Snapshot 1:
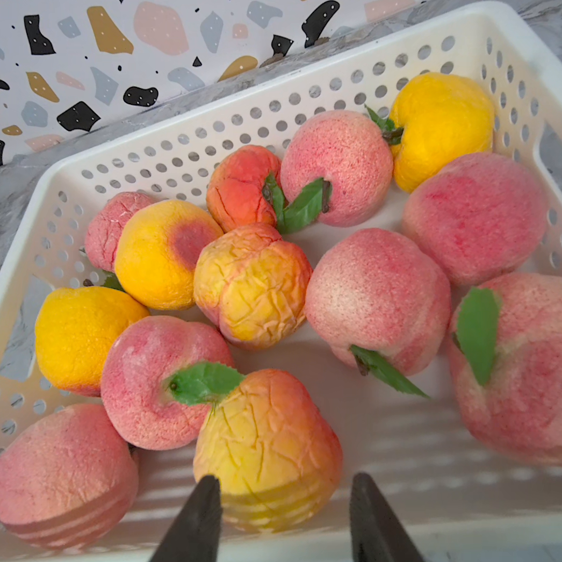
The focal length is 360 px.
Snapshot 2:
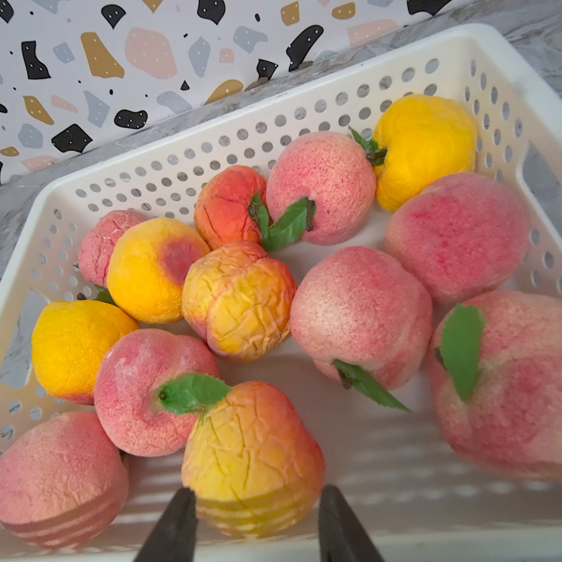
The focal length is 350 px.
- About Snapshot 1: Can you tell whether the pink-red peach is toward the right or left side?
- right
